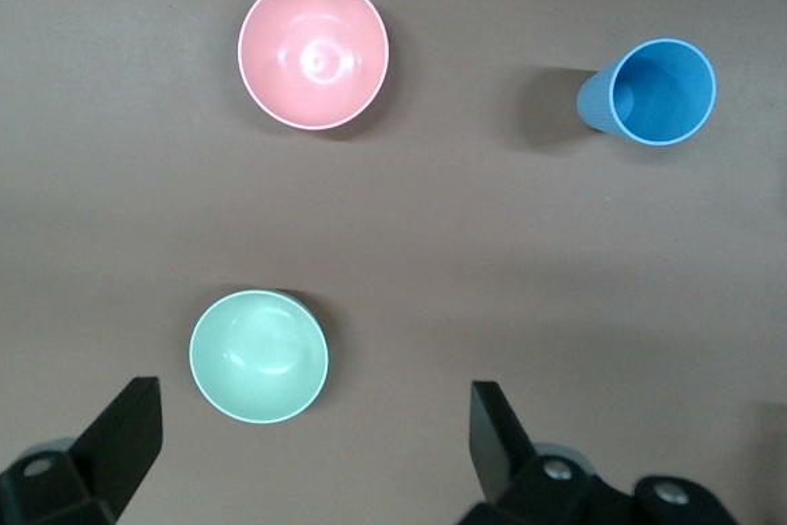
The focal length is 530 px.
The estimated width of the green bowl at (257, 347) is 13.3 centimetres.
In this photo, of the green bowl at (257, 347) and the blue cup at (653, 97), the one closer to the camera is the blue cup.
The image puts the pink bowl at (314, 38) at a depth of 50.7 centimetres.
